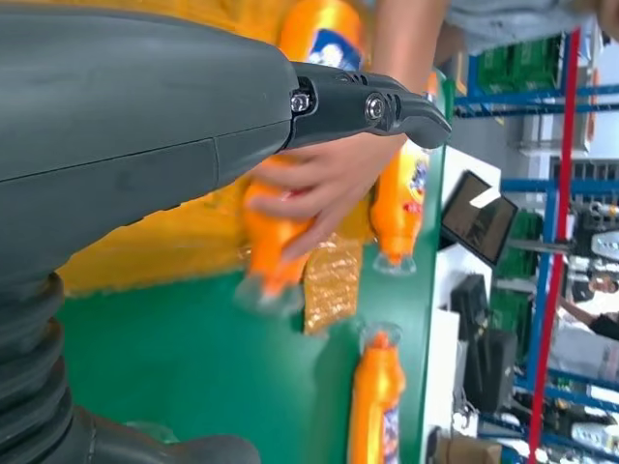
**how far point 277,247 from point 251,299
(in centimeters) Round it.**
7 cm or so.

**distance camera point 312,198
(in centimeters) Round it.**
The camera is 38 cm from point 312,198.

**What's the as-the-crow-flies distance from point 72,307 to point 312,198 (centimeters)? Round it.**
Somewhere around 21 cm.

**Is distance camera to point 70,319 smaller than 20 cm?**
No.

